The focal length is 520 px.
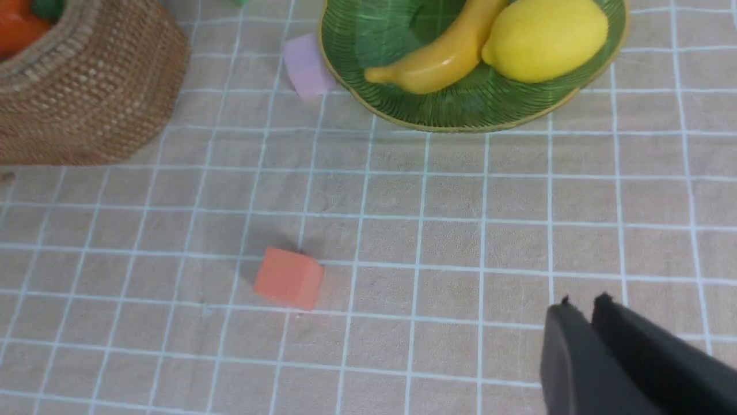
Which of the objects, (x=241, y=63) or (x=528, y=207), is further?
(x=241, y=63)

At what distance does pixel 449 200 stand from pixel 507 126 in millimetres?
72

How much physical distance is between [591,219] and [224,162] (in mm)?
309

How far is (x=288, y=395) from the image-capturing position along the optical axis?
38.0 centimetres

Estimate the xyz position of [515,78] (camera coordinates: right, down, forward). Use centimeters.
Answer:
(10.7, -10.9, 41.4)

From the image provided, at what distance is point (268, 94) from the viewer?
48.4 centimetres

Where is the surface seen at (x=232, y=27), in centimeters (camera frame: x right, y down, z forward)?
(-14.7, -18.8, 52.2)

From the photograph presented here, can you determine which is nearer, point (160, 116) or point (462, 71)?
point (462, 71)

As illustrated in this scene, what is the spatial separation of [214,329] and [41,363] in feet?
0.489

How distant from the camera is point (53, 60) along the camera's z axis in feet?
1.179

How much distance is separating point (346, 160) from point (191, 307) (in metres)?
0.174

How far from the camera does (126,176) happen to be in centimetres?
47.8

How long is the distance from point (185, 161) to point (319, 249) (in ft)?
0.517

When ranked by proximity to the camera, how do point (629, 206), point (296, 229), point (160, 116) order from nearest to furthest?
point (629, 206), point (296, 229), point (160, 116)

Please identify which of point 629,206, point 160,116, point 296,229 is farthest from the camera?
point 160,116

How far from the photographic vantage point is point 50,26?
1.434ft

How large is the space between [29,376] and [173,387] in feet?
0.423

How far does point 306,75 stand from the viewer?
1.479 feet

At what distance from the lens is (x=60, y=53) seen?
36.0 centimetres

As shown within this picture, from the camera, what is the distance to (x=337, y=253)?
16.34 inches

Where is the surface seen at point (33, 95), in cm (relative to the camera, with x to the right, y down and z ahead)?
(-24.4, -8.5, 36.9)

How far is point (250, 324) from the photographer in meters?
0.406
